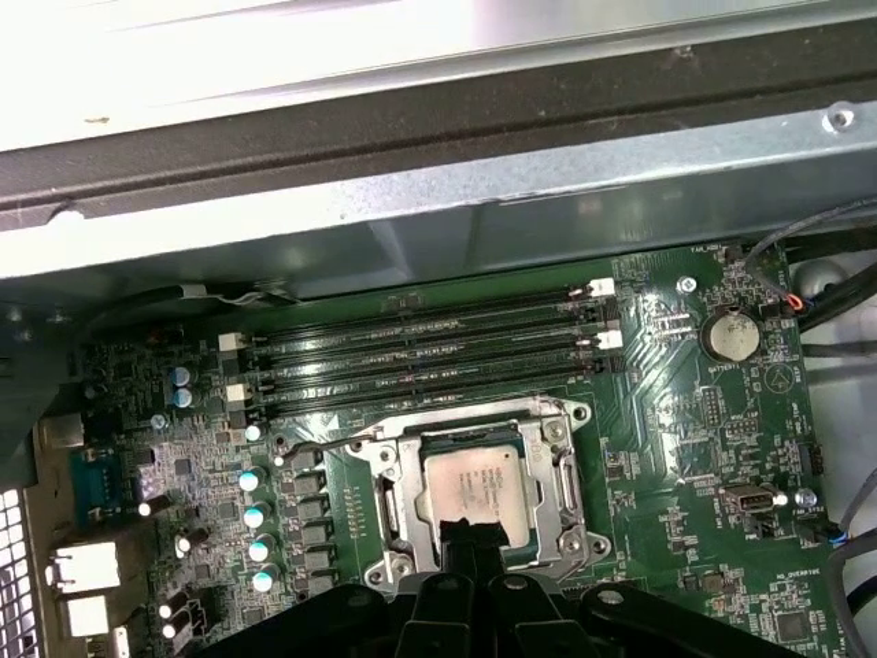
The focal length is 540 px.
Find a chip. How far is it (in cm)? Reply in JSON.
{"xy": [792, 624], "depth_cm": 22.2}
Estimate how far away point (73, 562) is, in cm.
19.9
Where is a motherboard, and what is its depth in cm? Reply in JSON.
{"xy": [610, 407], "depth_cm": 22.5}
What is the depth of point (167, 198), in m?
0.08
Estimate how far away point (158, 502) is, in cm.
22.3
